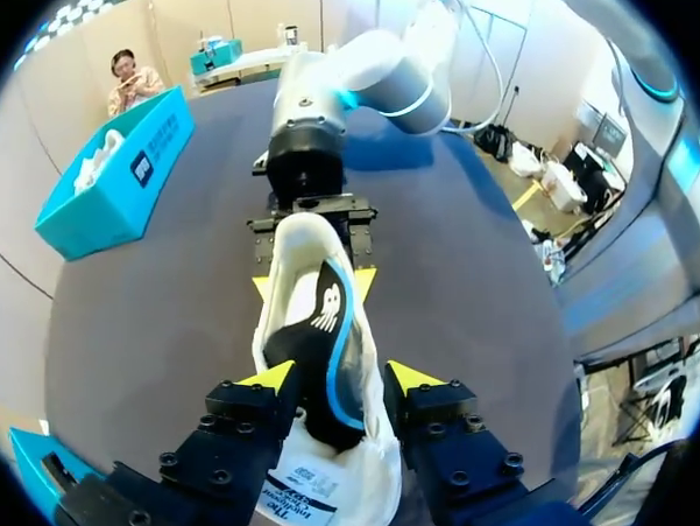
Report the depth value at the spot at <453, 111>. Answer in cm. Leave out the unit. 178.0
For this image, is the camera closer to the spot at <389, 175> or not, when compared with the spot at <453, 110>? Yep.
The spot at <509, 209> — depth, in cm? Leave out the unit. 35.9
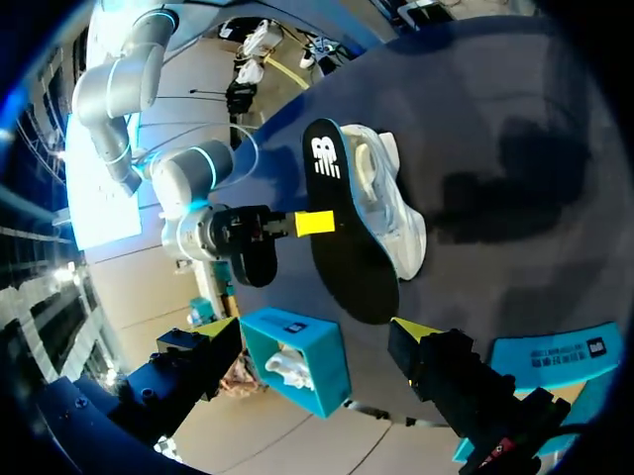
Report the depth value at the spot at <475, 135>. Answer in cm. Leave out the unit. 23.9
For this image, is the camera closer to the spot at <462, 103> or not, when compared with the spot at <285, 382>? Yep.
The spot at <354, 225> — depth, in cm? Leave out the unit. 20.9
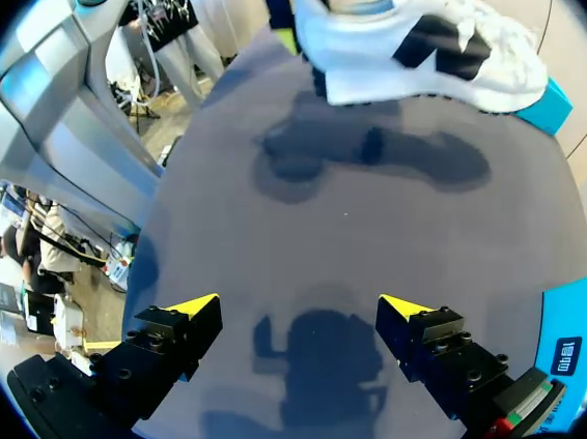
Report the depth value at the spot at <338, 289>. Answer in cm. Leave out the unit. 21.8
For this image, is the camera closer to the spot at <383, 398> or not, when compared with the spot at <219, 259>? Yep.
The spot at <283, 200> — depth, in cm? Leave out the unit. 26.8
